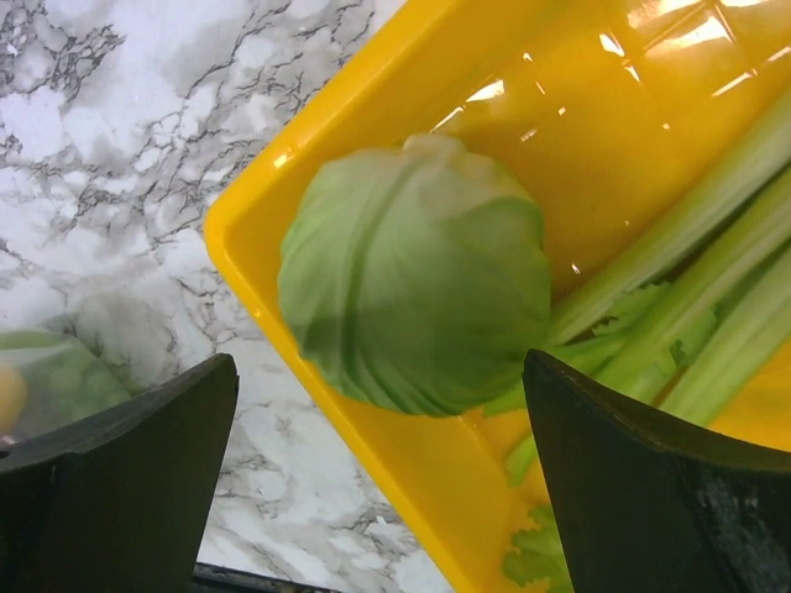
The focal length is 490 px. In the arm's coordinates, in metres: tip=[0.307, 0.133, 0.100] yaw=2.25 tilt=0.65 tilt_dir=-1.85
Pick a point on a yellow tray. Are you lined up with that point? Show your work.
Yellow tray: pixel (611, 99)
Where the gripper would land if it went straight down: (379, 362)
Offset right in the image ≈ 0.055 m
Offset up in the image ≈ 0.076 m
Image right, in the arm's axes = (cos(yaw), sin(yaw)) = (cos(2.25), sin(2.25)) = (-0.628, 0.778)
Image up, in the arm's axes = (-sin(yaw), cos(yaw)) = (-0.778, -0.628)
Move = offset right × image right + offset up × image up = 0.055 × (-0.628, 0.778) + 0.076 × (-0.778, -0.628) = (-0.094, -0.005) m
New position = tip + move = (0.307, 0.133) + (-0.094, -0.005) = (0.213, 0.128) m
Length of the move = √((-0.094)² + (-0.005)²) = 0.094 m
Lined up (within 0.02 m)? 0.094 ≥ 0.02, so no
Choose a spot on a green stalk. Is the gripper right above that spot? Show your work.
Green stalk: pixel (759, 155)
Where the gripper would land if it went straight down: (379, 362)
Offset right in the image ≈ 0.100 m
Offset up in the image ≈ 0.059 m
Image right, in the arm's axes = (cos(yaw), sin(yaw)) = (cos(2.25), sin(2.25)) = (-0.628, 0.778)
Image up, in the arm's axes = (-sin(yaw), cos(yaw)) = (-0.778, -0.628)
Move = offset right × image right + offset up × image up = 0.100 × (-0.628, 0.778) + 0.059 × (-0.778, -0.628) = (-0.109, 0.041) m
New position = tip + move = (0.307, 0.133) + (-0.109, 0.041) = (0.198, 0.174) m
Length of the move = √((-0.109)² + 0.041²) = 0.116 m
Lined up (within 0.02 m)? 0.116 ≥ 0.02, so no
